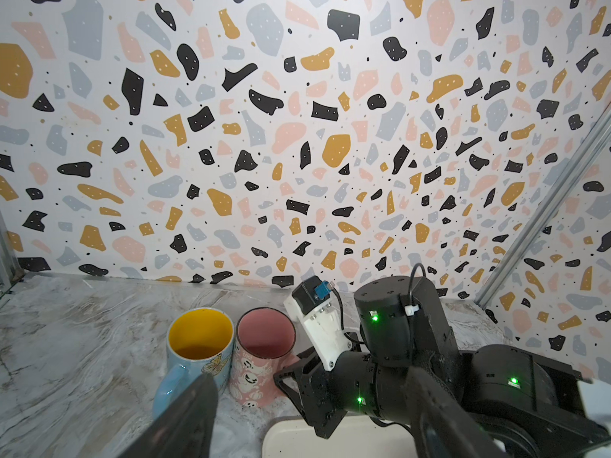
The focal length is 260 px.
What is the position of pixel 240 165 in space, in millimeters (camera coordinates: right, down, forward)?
(-125, -114, 506)

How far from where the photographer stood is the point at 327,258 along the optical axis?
25.73 inches

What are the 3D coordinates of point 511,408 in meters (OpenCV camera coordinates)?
(0.138, 0.112, 0.163)

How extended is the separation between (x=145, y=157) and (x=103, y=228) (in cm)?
16.4

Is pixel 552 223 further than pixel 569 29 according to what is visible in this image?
Yes

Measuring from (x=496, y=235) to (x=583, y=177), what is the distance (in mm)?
230

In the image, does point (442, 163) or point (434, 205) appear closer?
point (442, 163)

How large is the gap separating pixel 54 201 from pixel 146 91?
0.254 meters

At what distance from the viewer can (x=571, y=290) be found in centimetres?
63.2

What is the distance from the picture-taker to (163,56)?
0.409m

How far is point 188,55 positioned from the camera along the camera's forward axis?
16.30 inches

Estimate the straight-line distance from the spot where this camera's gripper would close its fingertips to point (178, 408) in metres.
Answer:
0.043

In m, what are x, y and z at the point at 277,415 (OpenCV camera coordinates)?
(-0.043, 0.271, 0.388)

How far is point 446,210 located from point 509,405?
1.840 ft

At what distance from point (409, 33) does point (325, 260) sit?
0.461 m

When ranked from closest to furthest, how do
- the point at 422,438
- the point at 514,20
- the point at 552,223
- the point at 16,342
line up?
the point at 422,438 < the point at 16,342 < the point at 514,20 < the point at 552,223

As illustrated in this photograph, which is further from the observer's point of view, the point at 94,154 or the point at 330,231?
the point at 330,231

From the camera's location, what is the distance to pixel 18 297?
453mm

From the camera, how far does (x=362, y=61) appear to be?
0.466 metres

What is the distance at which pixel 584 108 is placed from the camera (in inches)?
23.29

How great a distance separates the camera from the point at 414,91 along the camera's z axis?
1.661ft

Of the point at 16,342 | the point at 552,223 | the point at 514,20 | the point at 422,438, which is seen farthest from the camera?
the point at 552,223

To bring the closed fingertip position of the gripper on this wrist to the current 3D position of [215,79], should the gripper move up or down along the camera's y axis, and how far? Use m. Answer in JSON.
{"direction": "up", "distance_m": 0.282}

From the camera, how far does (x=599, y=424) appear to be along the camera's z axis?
14.9 cm

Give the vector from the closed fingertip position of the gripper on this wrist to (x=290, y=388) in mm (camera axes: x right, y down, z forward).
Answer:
(-20, 133, 225)

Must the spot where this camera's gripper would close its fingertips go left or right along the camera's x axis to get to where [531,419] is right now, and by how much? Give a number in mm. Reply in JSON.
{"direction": "right", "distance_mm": 144}

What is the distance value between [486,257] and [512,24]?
541mm
